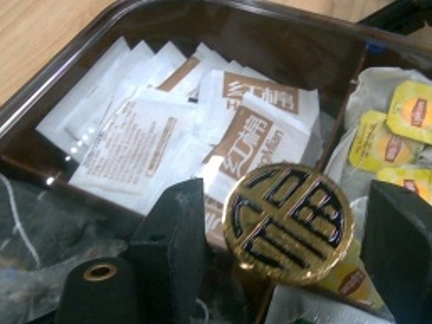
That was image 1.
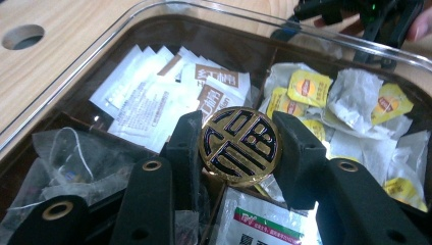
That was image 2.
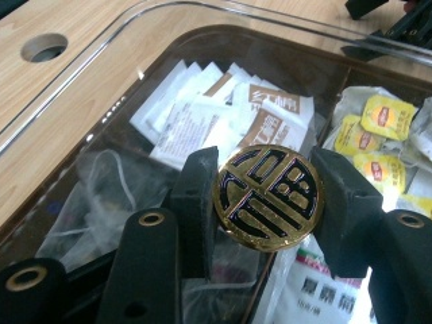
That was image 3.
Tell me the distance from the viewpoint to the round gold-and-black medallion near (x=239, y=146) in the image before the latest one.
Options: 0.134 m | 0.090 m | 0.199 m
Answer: 0.090 m
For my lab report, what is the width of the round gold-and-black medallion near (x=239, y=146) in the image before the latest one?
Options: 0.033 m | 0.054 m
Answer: 0.033 m
